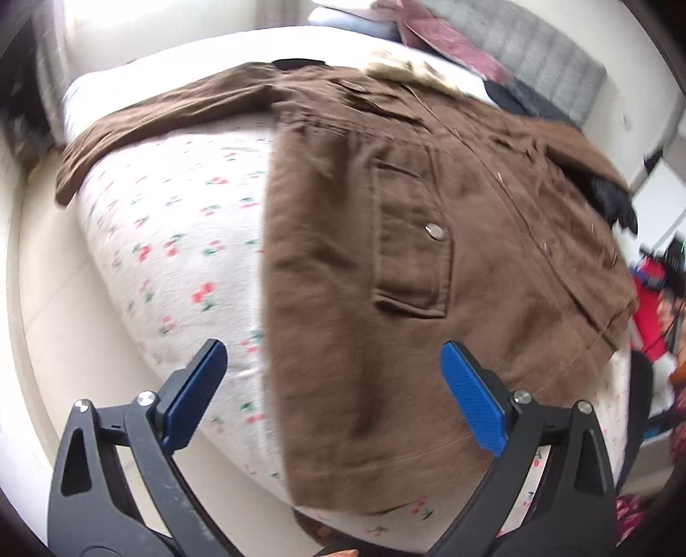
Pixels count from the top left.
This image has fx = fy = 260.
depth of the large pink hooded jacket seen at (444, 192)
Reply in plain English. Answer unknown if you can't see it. unknown
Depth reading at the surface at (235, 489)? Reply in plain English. The surface at (235, 489) appears at a camera distance of 0.103 meters.
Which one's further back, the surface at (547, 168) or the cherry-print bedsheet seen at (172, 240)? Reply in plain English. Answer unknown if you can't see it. Looking at the surface at (547, 168) and the cherry-print bedsheet seen at (172, 240), the one further back is the surface at (547, 168).
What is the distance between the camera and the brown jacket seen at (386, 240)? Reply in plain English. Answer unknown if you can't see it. From the viewpoint of this photo, the brown jacket seen at (386, 240) is 0.181 meters away.
